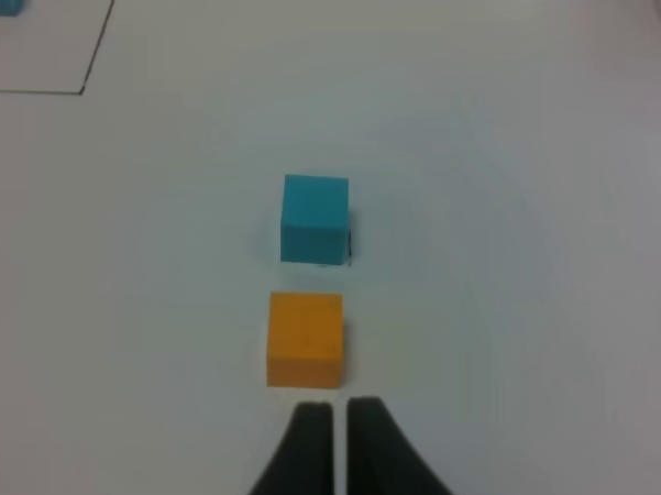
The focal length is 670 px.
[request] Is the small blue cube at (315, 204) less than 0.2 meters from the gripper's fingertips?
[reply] no
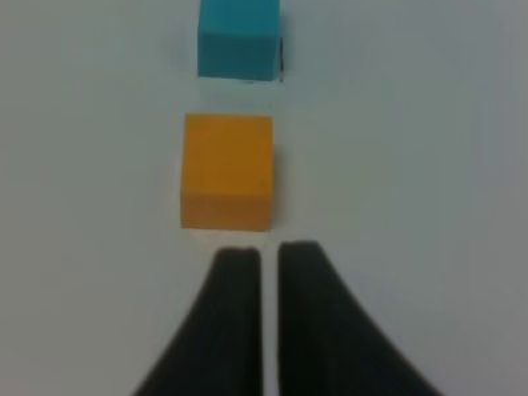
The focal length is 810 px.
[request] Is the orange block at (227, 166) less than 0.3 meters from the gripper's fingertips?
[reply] yes
